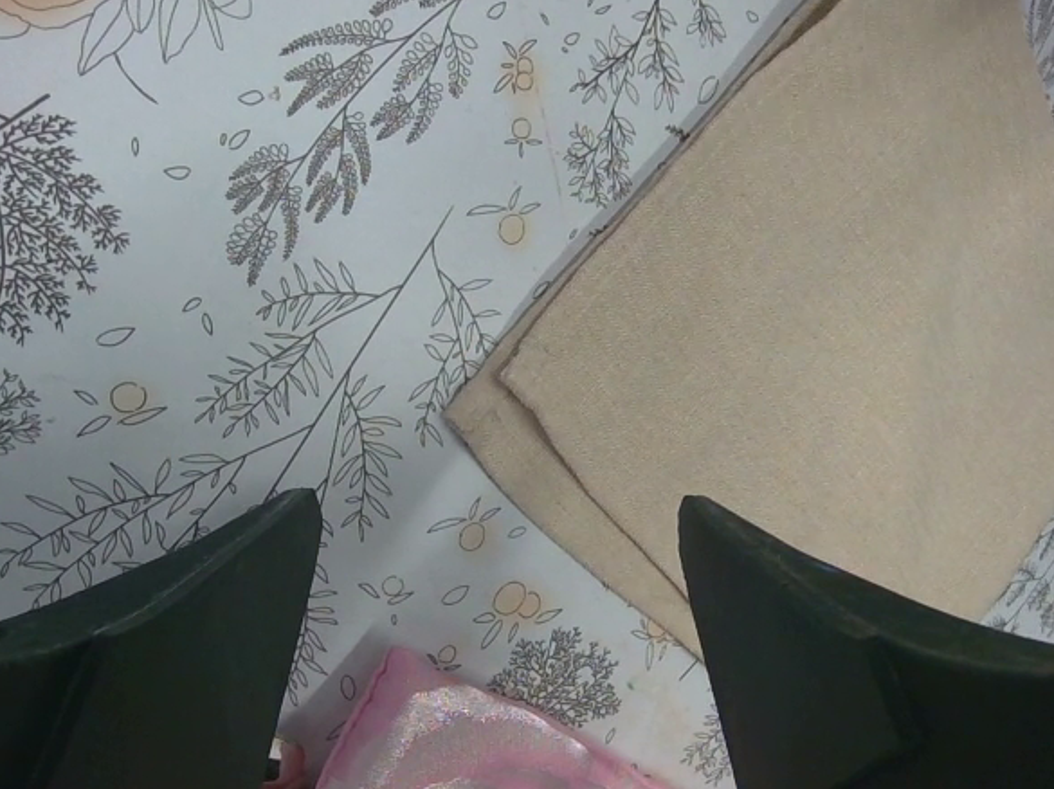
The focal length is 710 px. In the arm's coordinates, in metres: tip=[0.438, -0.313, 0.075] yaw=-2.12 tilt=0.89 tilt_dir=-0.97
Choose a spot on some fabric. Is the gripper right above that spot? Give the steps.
Fabric: pixel (831, 335)
Spot straight below the gripper: (415, 474)
Gap right in the picture ≈ 0.159 m
Gap up in the picture ≈ 0.040 m
Picture right, in the arm's axes = (cos(yaw), sin(yaw)) = (cos(-2.12), sin(-2.12)) = (-0.522, -0.853)
Picture up, in the arm's axes = (-sin(yaw), cos(yaw)) = (0.853, -0.522)
Move = gap right × picture right + gap up × picture up = 0.159 × (-0.522, -0.853) + 0.040 × (0.853, -0.522) = (-0.049, -0.157) m
New position = tip + move = (0.438, -0.313) + (-0.049, -0.157) = (0.389, -0.470) m
Distance to move = √((-0.049)² + (-0.157)²) = 0.164 m
Lined up (within 0.02 m)? 0.164 ≥ 0.02, so no
